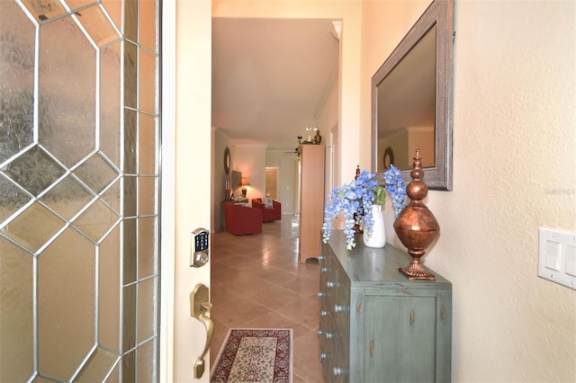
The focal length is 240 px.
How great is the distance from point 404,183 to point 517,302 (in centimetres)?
69

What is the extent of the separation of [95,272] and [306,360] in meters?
1.73

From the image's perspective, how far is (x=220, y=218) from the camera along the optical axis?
713 cm

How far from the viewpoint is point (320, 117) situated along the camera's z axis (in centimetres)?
511

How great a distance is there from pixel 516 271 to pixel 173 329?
956 mm

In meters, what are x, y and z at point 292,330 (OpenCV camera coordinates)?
(0.04, 1.24, 2.12)

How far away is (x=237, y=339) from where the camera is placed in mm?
2004

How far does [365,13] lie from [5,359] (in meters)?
2.83

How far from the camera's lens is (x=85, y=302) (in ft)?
1.68

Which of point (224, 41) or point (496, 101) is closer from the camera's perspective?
point (496, 101)

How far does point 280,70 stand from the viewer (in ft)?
11.6

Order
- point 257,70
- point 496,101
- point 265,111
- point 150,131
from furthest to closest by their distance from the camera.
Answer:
1. point 265,111
2. point 257,70
3. point 496,101
4. point 150,131

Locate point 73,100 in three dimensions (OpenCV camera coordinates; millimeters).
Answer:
(-439, -187, 487)

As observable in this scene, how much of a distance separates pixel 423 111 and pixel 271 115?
4790 millimetres

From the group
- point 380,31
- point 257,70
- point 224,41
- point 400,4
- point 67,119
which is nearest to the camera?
point 67,119

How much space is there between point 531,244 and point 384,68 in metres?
1.40

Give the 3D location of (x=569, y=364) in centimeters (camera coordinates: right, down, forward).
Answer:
(62, 38, 53)

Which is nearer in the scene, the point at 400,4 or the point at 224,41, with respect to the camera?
the point at 400,4

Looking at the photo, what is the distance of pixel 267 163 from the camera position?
1052cm

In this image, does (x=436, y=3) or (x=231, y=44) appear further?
(x=231, y=44)

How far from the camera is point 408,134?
133cm

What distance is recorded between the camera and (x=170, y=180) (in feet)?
2.08

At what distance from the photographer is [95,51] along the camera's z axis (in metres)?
0.52
